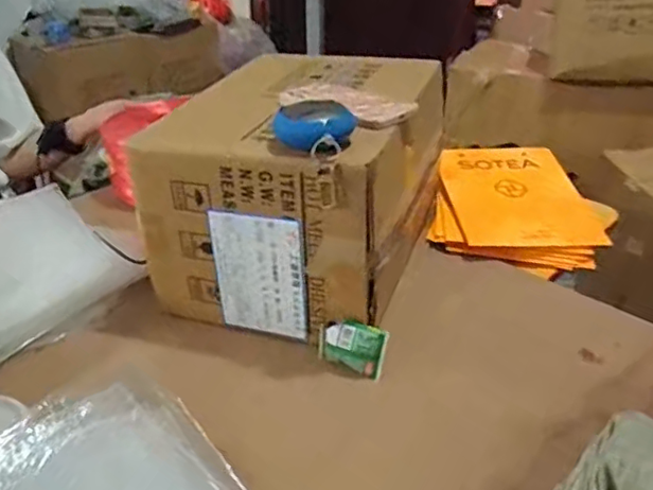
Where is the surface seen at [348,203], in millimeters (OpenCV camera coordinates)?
(21, -41, 621)

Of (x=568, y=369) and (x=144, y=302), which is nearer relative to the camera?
(x=568, y=369)

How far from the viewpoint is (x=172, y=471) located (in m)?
0.57

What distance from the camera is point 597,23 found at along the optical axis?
5.124 ft

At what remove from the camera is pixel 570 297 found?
817mm

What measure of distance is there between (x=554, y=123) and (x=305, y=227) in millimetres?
1356

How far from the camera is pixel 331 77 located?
84.5cm

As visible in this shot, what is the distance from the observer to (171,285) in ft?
2.48

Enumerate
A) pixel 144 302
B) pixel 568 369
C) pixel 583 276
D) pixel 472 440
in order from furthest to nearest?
pixel 583 276 > pixel 144 302 > pixel 568 369 > pixel 472 440

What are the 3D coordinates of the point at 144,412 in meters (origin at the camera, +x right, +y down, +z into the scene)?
(-0.183, 0.168, 0.628)

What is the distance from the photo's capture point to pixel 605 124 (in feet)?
5.71

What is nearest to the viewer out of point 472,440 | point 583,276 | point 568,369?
point 472,440

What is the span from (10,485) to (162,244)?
291mm

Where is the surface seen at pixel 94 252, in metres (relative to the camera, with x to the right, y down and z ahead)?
(-0.314, 0.011, 0.841)

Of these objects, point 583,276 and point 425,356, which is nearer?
point 425,356

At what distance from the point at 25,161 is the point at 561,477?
1108 mm

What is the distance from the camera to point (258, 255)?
2.279 feet

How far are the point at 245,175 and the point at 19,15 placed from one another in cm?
205.8

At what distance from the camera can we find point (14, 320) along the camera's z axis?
2.444 ft

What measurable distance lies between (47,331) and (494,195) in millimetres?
659

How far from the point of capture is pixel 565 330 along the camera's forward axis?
0.75 m

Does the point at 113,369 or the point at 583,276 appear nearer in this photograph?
the point at 113,369

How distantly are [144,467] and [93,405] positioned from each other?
9.7 centimetres
